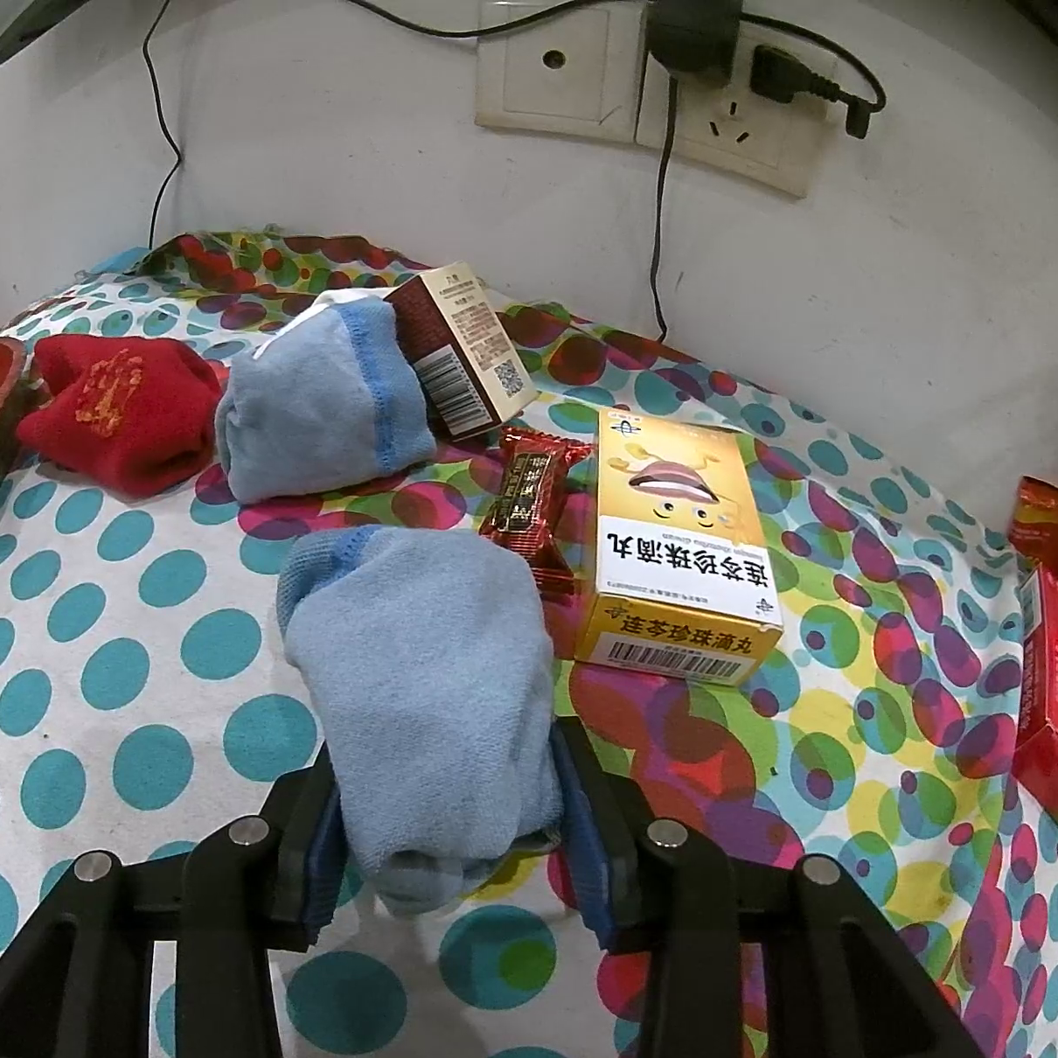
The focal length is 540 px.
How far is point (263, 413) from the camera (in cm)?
14.1
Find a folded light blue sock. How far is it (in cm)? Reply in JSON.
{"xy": [424, 683], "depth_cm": 9.6}
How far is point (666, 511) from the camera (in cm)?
13.7
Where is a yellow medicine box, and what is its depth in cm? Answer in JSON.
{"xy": [679, 543], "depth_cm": 13.0}
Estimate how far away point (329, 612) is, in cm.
11.1
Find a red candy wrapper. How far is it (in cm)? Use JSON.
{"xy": [531, 507], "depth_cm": 15.1}
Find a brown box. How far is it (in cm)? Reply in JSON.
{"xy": [469, 349], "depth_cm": 16.7}
